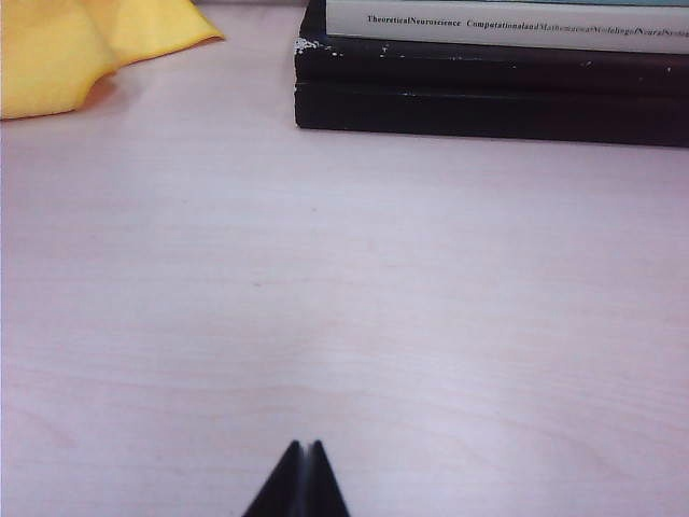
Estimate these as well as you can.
Find the depth of pixel (151, 40). Answer in cm. Format: JSON
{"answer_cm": 41.5}

Relative to the camera, is pixel (212, 431) farther off than the rag located at (75, 49)? Format: JSON
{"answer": false}

Find the distance between the rag located at (75, 49) and pixel (212, 431). Answer in cm. Format: JSON
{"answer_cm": 31.2}

